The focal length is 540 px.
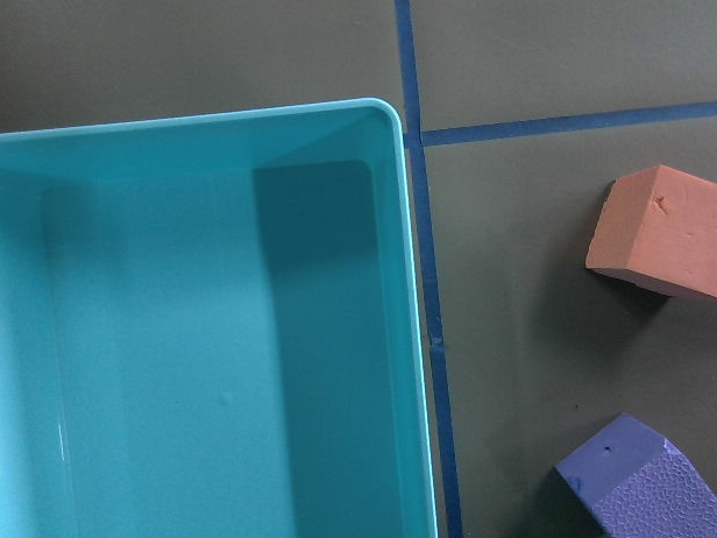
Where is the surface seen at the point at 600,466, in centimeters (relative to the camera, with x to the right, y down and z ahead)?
(15.1, 12.3, 33.8)

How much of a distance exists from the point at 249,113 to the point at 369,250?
136mm

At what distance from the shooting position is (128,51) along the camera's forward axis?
355 mm

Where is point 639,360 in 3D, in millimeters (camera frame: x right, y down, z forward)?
(189, 61, 364)

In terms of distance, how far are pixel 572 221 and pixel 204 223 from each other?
0.244m

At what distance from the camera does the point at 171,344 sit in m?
0.359

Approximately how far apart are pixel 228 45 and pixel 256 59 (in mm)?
20

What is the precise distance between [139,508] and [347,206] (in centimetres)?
24.6

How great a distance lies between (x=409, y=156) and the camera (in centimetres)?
36.0

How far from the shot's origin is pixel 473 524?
0.367m

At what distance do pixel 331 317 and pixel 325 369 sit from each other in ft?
0.116

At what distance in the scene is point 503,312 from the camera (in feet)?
1.190

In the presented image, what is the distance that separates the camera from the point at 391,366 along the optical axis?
360 mm

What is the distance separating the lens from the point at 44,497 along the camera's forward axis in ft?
1.132

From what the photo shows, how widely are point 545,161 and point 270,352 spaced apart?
0.728ft

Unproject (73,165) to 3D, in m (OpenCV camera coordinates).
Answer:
(-0.164, -0.059, 0.310)

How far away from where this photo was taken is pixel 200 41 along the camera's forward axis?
356mm

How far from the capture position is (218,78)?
14.03 inches
